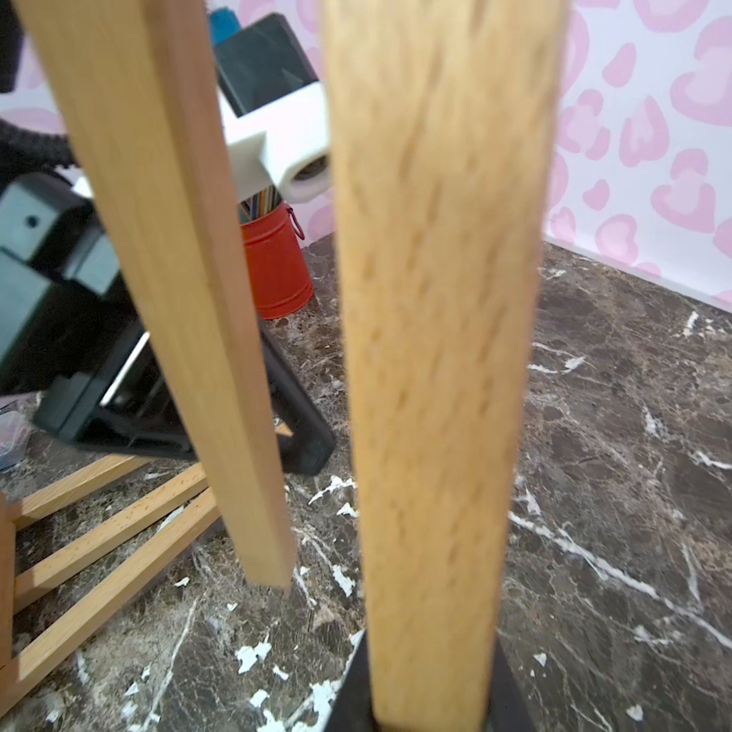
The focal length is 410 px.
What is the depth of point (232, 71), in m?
0.14
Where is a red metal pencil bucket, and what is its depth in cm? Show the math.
Location: (277, 270)
Edges: (269, 212), (286, 314)
Apparent size = sqrt((286 - 269)^2 + (314 - 212)^2) = 103 px
Actual size: about 11.4 cm
Distance from the camera = focal length * actual size / apparent size = 410 * 11.4 / 103 = 45.4 cm
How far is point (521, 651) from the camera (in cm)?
25.1
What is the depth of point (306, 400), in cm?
15.2
